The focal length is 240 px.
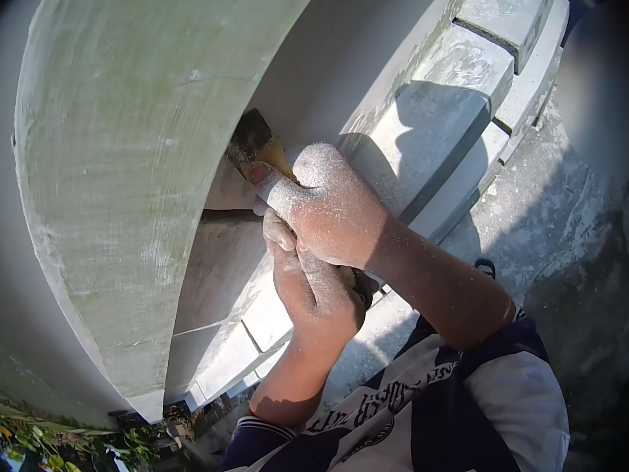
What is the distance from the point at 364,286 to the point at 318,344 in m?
0.064

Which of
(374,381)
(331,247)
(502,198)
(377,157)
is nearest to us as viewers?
(331,247)

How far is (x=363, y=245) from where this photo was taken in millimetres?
151

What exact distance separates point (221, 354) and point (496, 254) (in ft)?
4.013

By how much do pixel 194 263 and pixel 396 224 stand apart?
0.209m

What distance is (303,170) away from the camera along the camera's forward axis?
15.8cm

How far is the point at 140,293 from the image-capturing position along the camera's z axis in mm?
99

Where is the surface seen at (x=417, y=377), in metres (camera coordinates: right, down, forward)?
(0.178, 0.236, 0.331)

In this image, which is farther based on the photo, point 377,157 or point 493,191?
point 493,191

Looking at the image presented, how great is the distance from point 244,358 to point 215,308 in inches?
7.24

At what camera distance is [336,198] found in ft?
0.468

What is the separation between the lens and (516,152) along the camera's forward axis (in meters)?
0.845

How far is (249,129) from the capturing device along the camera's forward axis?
156mm

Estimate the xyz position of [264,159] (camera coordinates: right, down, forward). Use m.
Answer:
(-0.036, -0.056, 0.167)

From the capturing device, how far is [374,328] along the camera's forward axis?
1371 mm

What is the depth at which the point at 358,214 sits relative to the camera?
14.7 centimetres

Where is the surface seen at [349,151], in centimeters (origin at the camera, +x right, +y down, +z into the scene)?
(3.9, -9.4, 25.6)

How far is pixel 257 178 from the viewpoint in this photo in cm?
16.1

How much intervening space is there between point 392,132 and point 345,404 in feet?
1.218

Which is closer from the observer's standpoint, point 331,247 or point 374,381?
point 331,247

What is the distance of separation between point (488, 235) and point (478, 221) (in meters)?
0.092

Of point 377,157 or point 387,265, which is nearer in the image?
point 387,265

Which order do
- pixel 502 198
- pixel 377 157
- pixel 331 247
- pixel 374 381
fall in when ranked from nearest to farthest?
1. pixel 331 247
2. pixel 377 157
3. pixel 374 381
4. pixel 502 198
